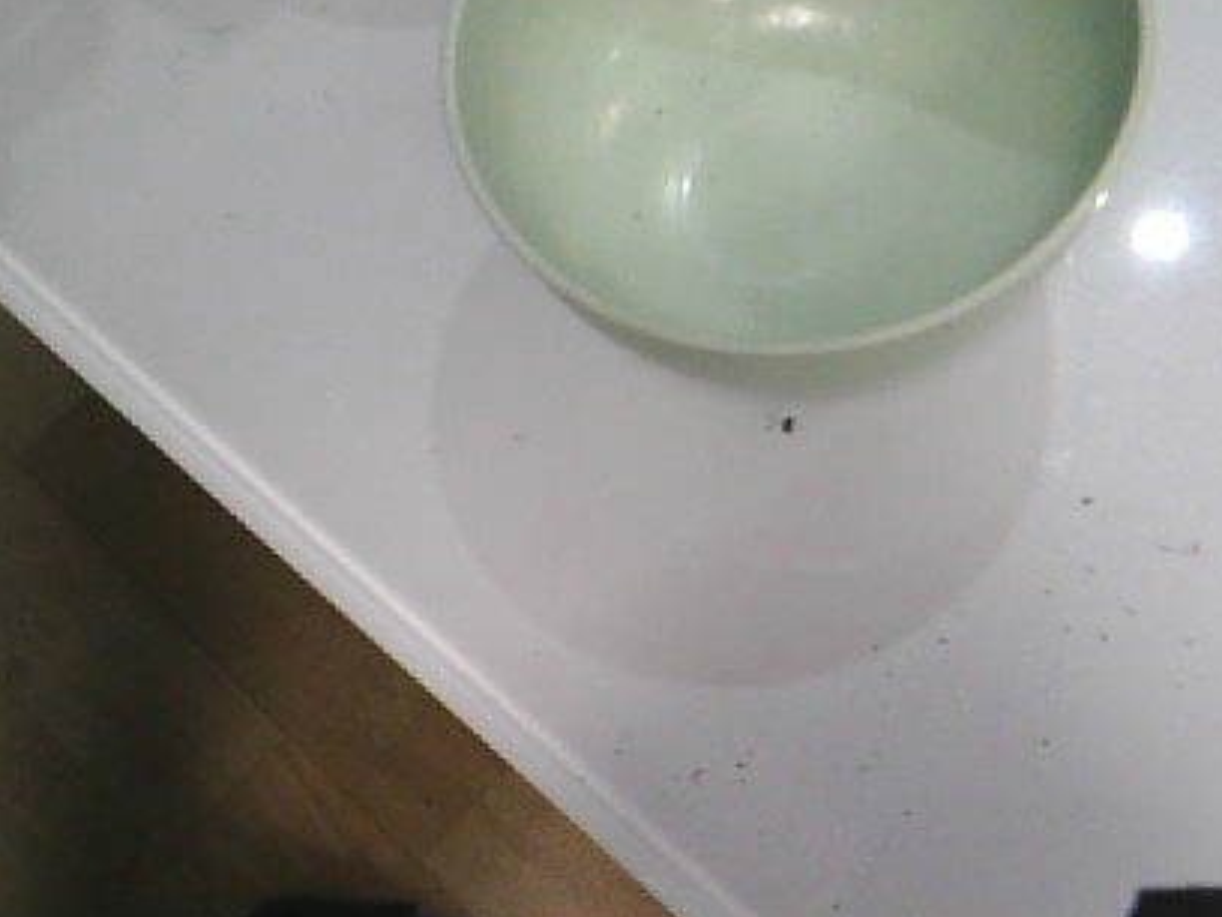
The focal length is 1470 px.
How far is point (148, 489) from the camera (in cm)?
117.8
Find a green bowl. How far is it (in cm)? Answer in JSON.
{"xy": [789, 139], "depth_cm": 33.4}
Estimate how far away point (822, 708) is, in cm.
30.5
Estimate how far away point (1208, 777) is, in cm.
29.5
